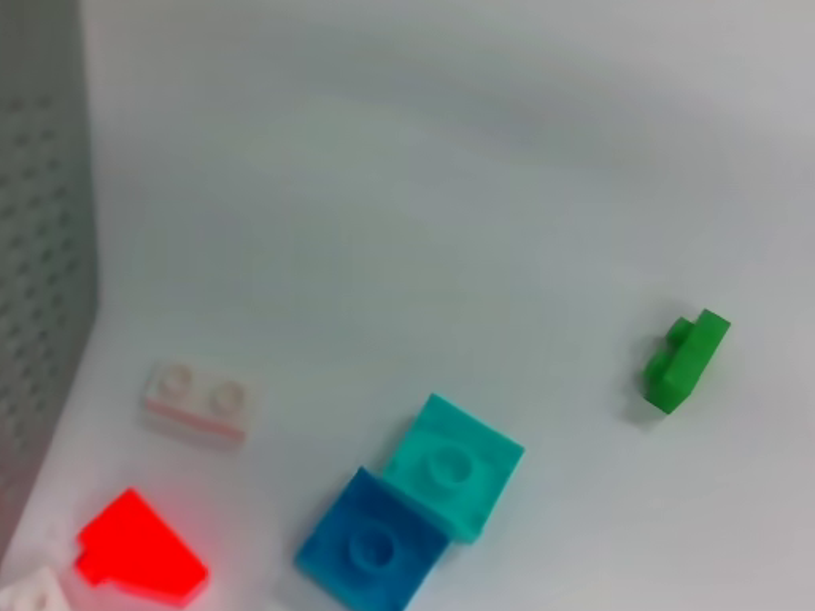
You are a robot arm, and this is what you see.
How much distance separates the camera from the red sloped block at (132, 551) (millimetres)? 255 mm
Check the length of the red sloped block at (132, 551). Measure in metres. 0.031 m
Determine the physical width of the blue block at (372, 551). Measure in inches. 1.2 in
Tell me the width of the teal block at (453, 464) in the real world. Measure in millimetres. 32 mm
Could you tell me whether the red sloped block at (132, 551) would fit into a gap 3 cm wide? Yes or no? yes
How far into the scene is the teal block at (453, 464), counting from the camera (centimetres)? 28.1 cm
